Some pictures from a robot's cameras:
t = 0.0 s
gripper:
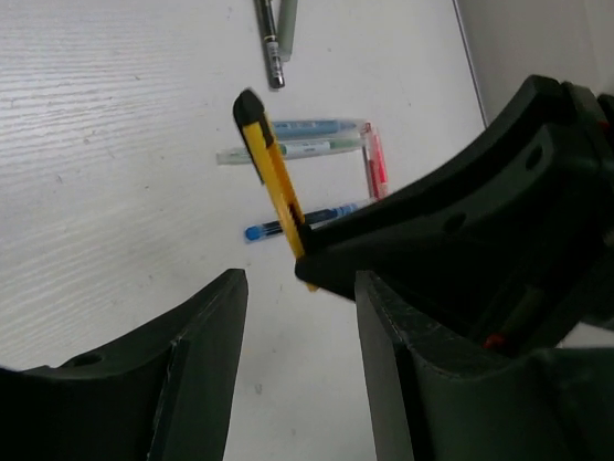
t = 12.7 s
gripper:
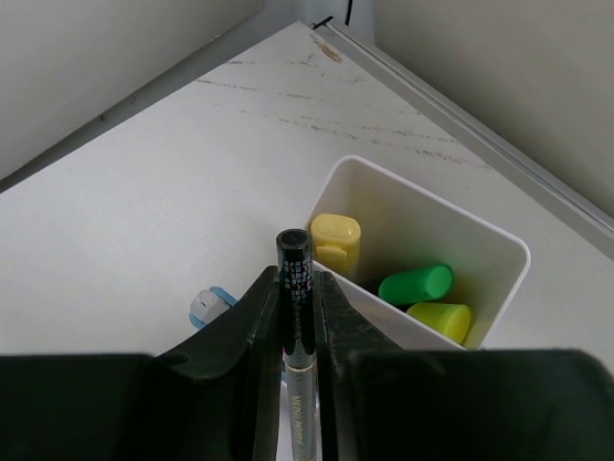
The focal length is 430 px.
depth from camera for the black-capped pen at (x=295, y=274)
Around 123 millimeters
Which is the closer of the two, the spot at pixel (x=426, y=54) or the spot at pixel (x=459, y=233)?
The spot at pixel (x=459, y=233)
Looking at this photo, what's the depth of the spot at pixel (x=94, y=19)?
Around 379 millimeters
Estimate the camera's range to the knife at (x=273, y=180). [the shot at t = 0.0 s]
Around 179 millimeters
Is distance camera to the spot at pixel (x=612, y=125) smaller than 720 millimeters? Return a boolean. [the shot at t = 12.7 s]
True
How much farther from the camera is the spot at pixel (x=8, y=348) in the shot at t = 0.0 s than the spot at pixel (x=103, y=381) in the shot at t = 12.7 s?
162 millimeters
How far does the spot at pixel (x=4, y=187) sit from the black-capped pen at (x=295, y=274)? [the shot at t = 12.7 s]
Around 410 millimeters
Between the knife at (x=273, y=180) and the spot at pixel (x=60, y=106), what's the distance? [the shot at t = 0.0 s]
Around 127 millimeters
